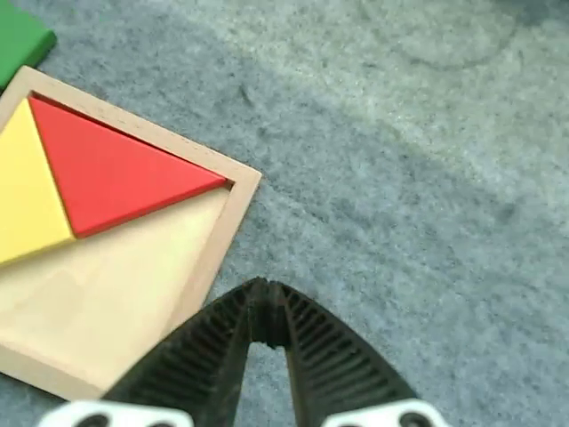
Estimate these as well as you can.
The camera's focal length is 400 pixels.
### Answer this for the image: the surface at <132, 319> closer to the camera than the surface at <417, 112>? Answer yes or no.
Yes.

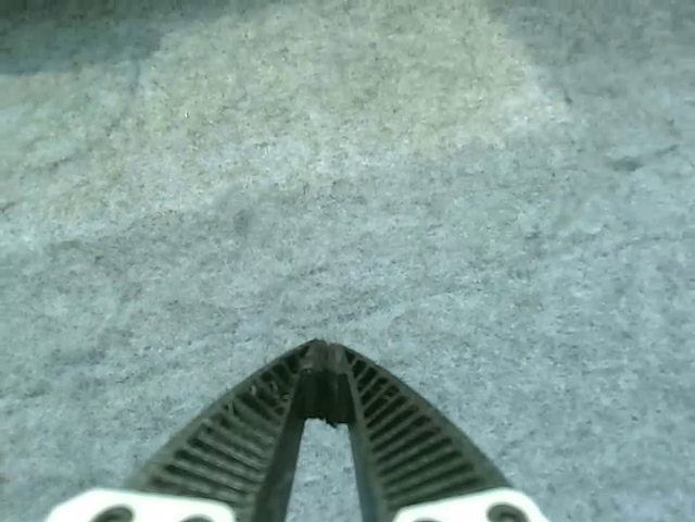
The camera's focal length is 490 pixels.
### Answer this for the image: the surface at <26, 364> closer to the camera than the surface at <191, 496>? Answer yes or no.
No.

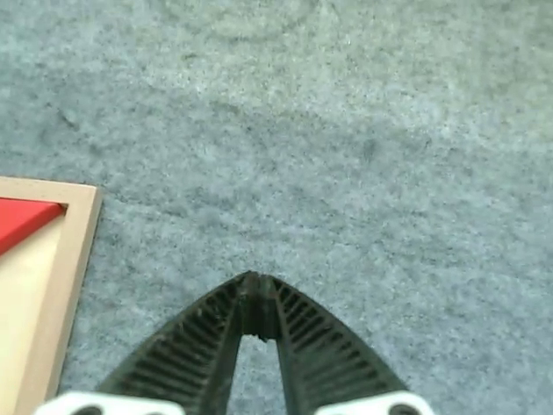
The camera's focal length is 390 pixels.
### Answer this for the image: the surface at <482, 74> closer to the camera than the surface at <297, 203>? Answer yes or no.
No.

